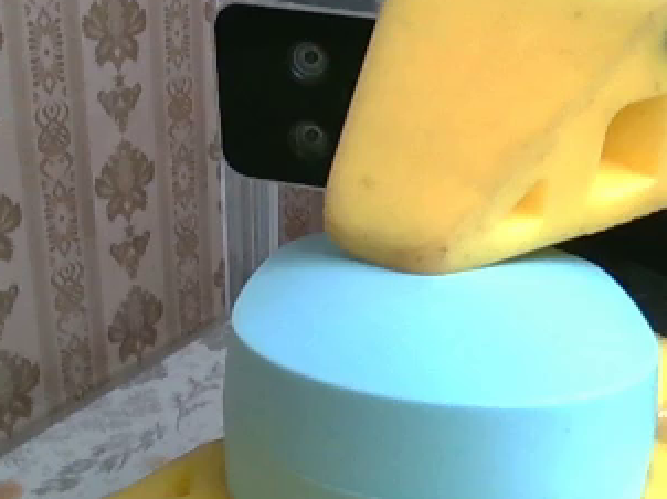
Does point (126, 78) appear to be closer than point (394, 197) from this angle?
No

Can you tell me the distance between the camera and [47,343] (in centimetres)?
73.7

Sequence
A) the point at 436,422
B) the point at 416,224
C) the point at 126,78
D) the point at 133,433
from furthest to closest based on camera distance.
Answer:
the point at 126,78 > the point at 133,433 > the point at 416,224 > the point at 436,422

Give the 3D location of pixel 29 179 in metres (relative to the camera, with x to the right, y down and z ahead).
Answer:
(-0.232, -0.055, 0.685)

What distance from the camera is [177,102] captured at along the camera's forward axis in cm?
80.1

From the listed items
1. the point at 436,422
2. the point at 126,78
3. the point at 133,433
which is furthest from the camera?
the point at 126,78

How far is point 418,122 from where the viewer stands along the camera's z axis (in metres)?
0.087

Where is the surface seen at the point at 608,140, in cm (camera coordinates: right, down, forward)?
(3.0, -1.2, 9.0)

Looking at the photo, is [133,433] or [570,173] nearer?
[570,173]

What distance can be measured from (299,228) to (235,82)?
0.709m

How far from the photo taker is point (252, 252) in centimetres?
90.6

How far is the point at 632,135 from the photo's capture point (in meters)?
0.089

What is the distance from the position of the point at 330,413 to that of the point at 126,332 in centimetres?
77.1

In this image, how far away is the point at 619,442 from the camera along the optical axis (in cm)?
6.8

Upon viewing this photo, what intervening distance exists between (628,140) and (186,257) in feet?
2.598

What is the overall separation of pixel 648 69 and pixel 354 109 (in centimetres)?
3.0

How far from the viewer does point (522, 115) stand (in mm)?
81

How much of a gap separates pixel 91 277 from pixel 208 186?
0.518ft

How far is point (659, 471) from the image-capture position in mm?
84

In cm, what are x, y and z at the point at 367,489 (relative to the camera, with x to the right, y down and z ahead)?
(0.3, 1.8, 6.6)

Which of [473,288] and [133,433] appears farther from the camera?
[133,433]

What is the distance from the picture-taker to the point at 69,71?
0.693 metres
